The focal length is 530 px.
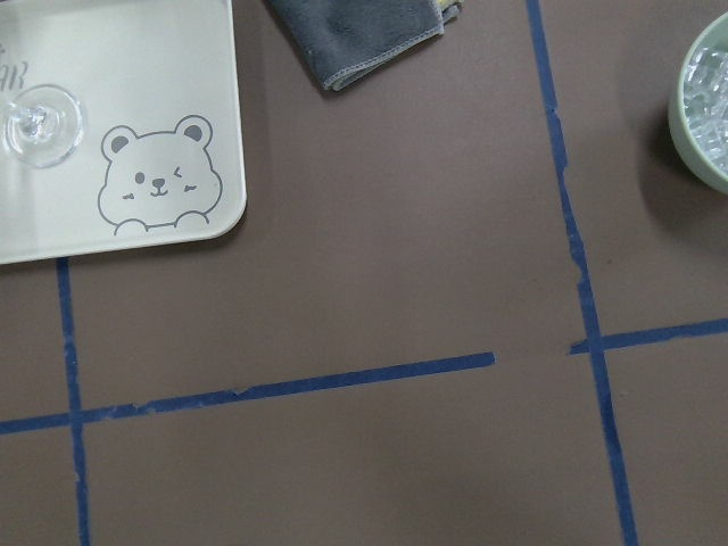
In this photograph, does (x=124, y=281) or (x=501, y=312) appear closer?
(x=501, y=312)

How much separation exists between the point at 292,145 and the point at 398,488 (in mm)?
272

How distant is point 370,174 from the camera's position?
0.408 meters

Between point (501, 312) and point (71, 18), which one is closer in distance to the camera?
point (501, 312)

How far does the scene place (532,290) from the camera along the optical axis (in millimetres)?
387

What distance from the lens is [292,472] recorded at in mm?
389

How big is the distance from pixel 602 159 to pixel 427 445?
24.8cm

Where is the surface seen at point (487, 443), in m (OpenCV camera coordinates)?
(0.088, 0.124, 0.378)

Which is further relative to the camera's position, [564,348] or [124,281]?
[124,281]

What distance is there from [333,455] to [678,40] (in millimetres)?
405

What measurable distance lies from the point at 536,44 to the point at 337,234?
0.698 ft

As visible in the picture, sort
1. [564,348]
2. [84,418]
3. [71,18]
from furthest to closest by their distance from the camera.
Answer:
[71,18] → [84,418] → [564,348]

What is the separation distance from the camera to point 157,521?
15.49 inches

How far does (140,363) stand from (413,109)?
29.0cm

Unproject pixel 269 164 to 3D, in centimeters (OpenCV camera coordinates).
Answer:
(-7.6, -8.5, 41.6)

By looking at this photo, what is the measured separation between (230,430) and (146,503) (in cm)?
8.4

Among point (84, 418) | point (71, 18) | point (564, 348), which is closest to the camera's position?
point (564, 348)

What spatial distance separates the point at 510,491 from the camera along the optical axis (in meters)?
0.373

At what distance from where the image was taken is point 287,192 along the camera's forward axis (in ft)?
1.352

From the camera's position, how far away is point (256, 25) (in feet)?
1.407

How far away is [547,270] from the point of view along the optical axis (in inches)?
15.25

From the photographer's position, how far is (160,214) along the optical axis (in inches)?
16.40

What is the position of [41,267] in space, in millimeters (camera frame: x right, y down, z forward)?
(-261, -3, 423)
